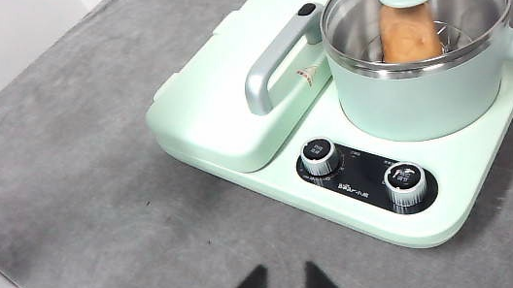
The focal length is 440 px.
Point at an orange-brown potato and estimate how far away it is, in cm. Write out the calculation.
Pixel: (408, 34)
Edge pixels: (381, 35), (435, 30)
Size in pixels = √((435 - 381)² + (35 - 30)²) = 54 px
True size ≈ 4.5 cm
Depth = focal length × true size / size in pixels = 440 × 4.5 / 54 = 36.7 cm
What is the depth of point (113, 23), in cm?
84.6
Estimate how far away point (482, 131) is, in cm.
39.0
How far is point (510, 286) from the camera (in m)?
0.36
